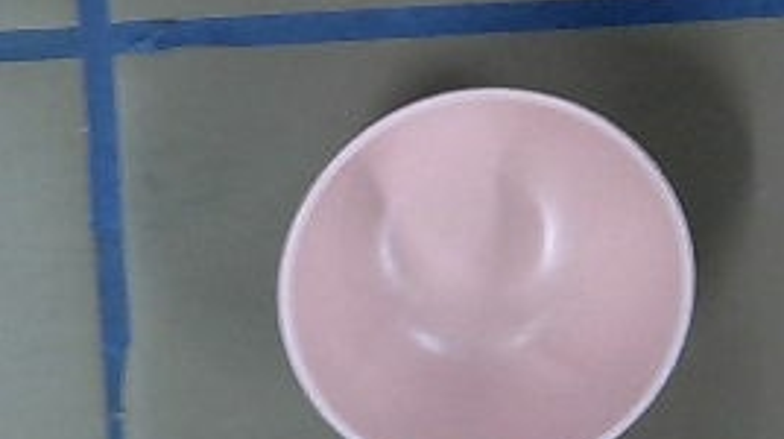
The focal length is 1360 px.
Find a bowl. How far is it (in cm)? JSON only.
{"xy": [490, 253], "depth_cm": 44.0}
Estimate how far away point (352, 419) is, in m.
0.400
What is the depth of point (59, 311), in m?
0.441
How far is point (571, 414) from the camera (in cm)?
41.6
